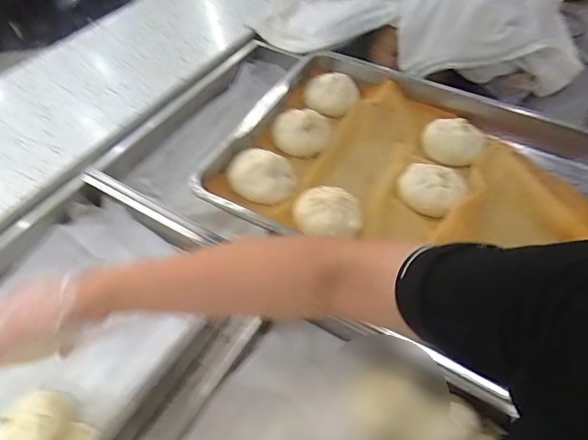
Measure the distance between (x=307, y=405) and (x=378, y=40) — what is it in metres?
0.671

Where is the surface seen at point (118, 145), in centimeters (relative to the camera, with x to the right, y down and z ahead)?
(-29.9, -12.8, 76.9)

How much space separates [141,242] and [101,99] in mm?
338

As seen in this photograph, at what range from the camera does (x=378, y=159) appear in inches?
27.97

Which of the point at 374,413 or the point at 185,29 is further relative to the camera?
the point at 185,29

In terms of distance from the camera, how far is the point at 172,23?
1.008 meters

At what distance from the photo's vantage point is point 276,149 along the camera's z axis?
2.279 ft

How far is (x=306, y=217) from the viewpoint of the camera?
59.6 cm

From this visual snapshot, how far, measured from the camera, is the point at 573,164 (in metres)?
0.702

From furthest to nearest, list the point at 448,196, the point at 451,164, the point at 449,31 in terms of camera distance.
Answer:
1. the point at 449,31
2. the point at 451,164
3. the point at 448,196

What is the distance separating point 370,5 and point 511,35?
0.261 meters

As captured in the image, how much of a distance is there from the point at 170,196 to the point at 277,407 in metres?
0.369

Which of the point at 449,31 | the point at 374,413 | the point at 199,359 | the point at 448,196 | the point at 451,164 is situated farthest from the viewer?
the point at 449,31

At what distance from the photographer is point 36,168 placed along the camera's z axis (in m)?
0.723

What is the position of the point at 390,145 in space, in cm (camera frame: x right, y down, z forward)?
(14.9, -11.6, 72.3)

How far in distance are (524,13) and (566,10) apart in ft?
1.221

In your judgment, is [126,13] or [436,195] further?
[126,13]

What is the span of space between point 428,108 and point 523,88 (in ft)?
0.931

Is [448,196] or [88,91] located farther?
[88,91]

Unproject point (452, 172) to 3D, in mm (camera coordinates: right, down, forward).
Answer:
(223, -67, 657)

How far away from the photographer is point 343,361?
0.549m

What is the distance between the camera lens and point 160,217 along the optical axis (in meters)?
0.625

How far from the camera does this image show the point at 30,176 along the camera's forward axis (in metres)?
0.711
